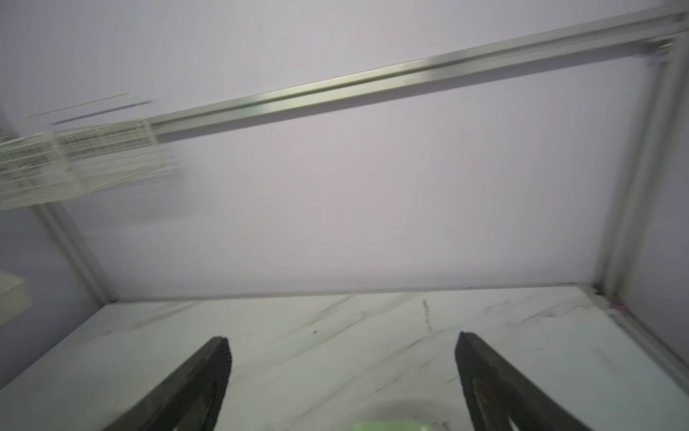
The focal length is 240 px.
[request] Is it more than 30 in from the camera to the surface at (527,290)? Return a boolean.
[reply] false
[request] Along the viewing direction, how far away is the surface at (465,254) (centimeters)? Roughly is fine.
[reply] 49
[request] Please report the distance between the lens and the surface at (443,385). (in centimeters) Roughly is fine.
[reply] 34
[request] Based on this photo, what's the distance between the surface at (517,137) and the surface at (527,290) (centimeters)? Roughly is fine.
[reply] 27
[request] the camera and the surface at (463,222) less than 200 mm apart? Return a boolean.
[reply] false
